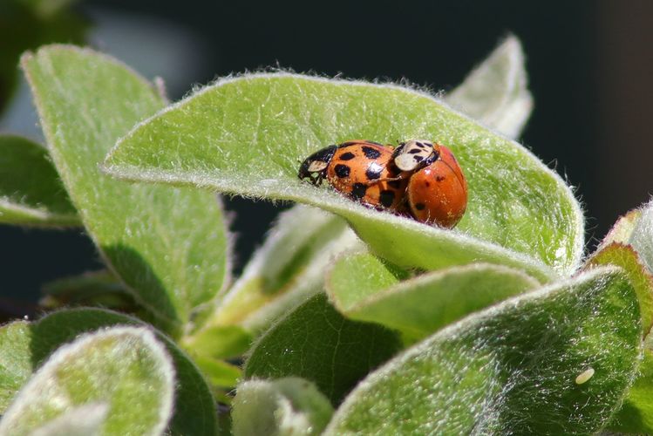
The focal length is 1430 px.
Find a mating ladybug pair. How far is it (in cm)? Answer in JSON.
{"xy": [395, 178], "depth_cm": 9.3}
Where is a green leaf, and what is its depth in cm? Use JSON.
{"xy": [338, 112], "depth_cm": 8.2}
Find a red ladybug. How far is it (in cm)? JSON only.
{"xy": [359, 173], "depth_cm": 9.3}
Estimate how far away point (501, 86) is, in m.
0.116
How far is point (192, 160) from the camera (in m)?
0.078
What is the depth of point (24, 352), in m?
0.082
